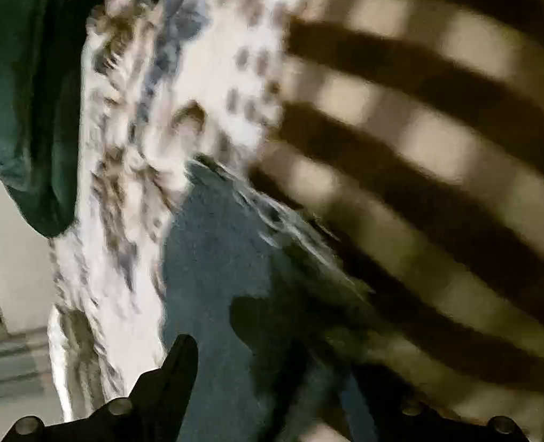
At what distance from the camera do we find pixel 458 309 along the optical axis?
7.3cm

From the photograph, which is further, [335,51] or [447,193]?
[335,51]

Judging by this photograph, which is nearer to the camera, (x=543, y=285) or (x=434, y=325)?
(x=543, y=285)

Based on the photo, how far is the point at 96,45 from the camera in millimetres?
382

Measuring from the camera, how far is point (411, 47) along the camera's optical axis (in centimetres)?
7.6

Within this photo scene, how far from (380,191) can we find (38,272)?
2364mm

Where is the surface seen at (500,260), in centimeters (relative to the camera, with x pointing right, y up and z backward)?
(5.4, -0.8, -6.4)

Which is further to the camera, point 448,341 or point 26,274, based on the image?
point 26,274

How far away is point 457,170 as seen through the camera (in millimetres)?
71

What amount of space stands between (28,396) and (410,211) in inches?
119.23

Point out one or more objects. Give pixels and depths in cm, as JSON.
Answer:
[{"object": "brown checked cloth", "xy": [479, 136], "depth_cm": 6.6}, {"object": "folded dark green cloth", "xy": [9, 83], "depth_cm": 36.5}]

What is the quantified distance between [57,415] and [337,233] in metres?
3.049

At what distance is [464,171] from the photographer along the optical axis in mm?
70

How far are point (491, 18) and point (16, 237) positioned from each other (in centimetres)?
226.5

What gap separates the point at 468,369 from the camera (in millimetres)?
69

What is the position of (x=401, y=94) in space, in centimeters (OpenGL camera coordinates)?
(3.5, 3.5, -8.1)

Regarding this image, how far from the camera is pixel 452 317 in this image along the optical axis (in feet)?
0.242

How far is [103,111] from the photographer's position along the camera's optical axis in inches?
13.30
